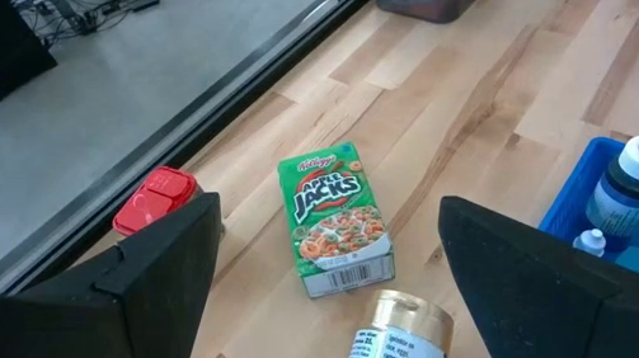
The gripper's maximum opening is 1 in. Is the green cereal carton located at x=338, y=235 too wide to go between the fingers? Answer yes or no.

yes

For the green cereal carton located at x=338, y=235 to reach the small tin located at x=407, y=334, which vertical direction in the image does it need to move?

down

